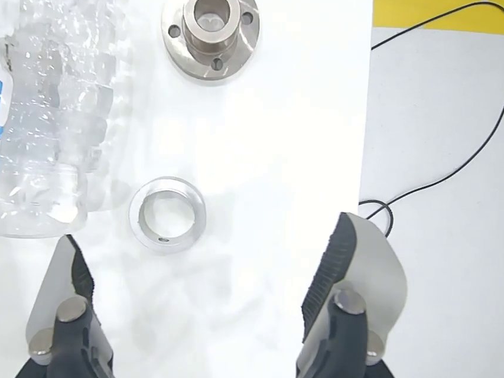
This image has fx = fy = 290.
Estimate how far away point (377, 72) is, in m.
0.75
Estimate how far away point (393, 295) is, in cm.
7.4
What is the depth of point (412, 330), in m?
0.92
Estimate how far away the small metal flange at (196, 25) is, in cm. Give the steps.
Real size ≈ 5.8 cm
Edges: (161, 25), (259, 25)
Size in pixels = 259 - 161 = 98 px
Depth = focal length × real size / size in pixels = 290 × 5.8 / 98 = 17.2 cm
